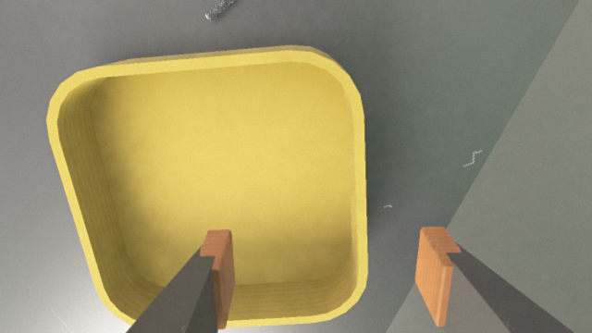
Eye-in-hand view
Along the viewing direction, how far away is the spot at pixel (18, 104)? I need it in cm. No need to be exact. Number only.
19
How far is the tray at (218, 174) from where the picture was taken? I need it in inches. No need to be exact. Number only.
8
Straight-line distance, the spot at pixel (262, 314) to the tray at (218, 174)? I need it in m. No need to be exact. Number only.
0.07
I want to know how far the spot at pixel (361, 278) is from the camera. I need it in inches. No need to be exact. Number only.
7
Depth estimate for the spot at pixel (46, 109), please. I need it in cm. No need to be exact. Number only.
19
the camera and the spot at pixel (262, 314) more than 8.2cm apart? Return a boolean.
True
